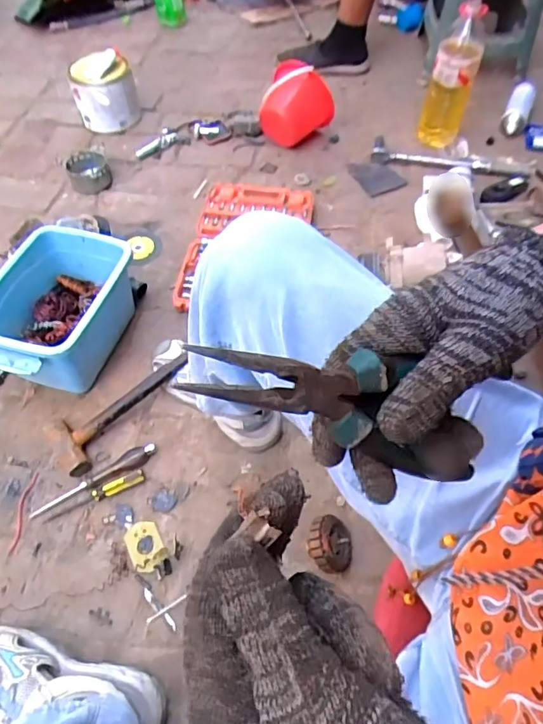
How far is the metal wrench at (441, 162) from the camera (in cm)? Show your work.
Edges: (372, 147), (529, 177)
Physical size across the line of sight ≈ 40.7 cm
Apparent size = √((529 − 372)² + (177 − 147)²) = 160 px
Focal length ≈ 500 px
Depth = focal length × physical size / apparent size = 500 × 40.7 / 160 = 127.2 cm
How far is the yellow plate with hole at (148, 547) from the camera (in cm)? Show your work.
Edges: (134, 523), (155, 571)
Physical size across the line of sight ≈ 7.7 cm
Apparent size = √((155 − 134)² + (571 − 523)²) = 52 px
Depth = focal length × physical size / apparent size = 500 × 7.7 / 52 = 74.0 cm
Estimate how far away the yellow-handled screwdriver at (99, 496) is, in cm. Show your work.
Edges: (43, 520), (145, 476)
Physical size across the line of sight ≈ 17.3 cm
Apparent size = √((145 − 43)² + (520 − 476)²) = 111 px
Depth = focal length × physical size / apparent size = 500 × 17.3 / 111 = 77.9 cm
